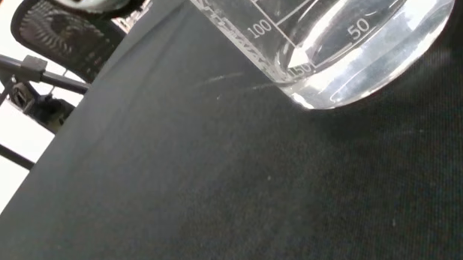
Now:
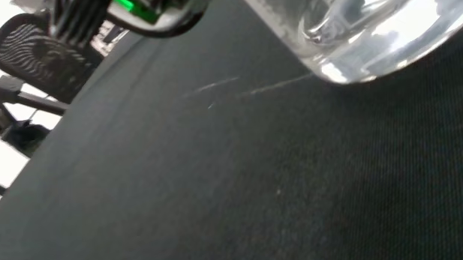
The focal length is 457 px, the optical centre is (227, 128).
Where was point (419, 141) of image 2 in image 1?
[374, 143]
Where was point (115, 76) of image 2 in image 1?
[133, 58]
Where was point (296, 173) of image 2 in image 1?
[283, 163]
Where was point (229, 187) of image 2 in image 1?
[230, 172]
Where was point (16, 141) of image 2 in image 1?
[39, 115]
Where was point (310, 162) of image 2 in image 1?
[294, 154]
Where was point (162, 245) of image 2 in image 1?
[175, 218]
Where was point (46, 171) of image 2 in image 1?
[71, 148]
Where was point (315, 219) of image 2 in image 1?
[294, 201]
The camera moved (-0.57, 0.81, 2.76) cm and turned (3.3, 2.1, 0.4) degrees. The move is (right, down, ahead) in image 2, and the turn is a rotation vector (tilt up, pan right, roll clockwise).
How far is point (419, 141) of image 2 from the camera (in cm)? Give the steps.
Same point in image 1: (374, 143)
Lens distortion: small
With the camera's turn undone = (374, 143) rotated by (-3.3, -2.1, -0.4) degrees = (356, 168)
Disparity in x = 356 - 419 = -63 px
Pixels from centre = 356 - 227 = 129 px
Depth = (focal length * move right - pixels from centre * move ahead) / disparity = (457 * (-0.57) - 129 * 2.76) / (-63) = (-260.49 - 356.04) / (-63) = -616.53 / (-63) = 9.8 cm
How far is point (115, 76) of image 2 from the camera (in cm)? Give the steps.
Same point in image 1: (133, 58)
Lens distortion: small
With the camera's turn undone = (133, 58) rotated by (-3.3, -2.1, -0.4) degrees = (116, 85)
Disparity in y = 85 - 76 = 9 px, too small to triangulate
Estimated depth ≈ 49.0 cm
